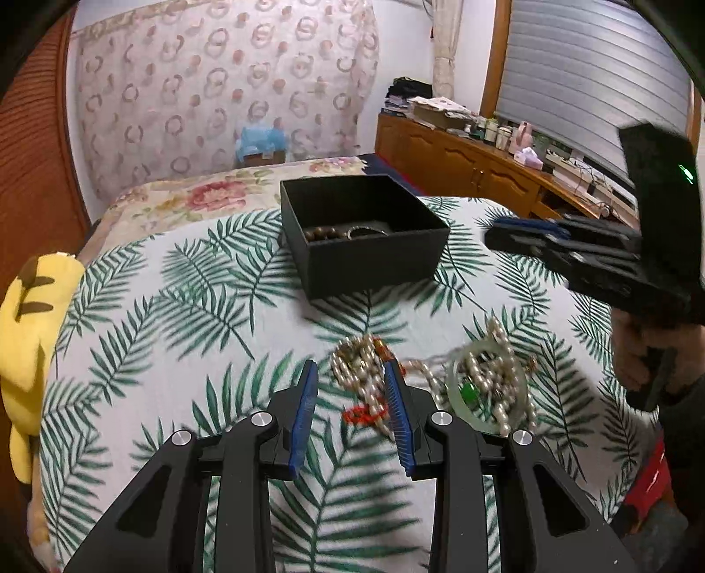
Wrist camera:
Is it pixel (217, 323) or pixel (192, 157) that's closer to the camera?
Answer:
pixel (217, 323)
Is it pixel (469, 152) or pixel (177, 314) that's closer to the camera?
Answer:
pixel (177, 314)
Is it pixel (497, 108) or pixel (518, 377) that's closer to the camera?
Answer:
pixel (518, 377)
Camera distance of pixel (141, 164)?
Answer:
131 cm
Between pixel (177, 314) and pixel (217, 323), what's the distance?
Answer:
4 cm
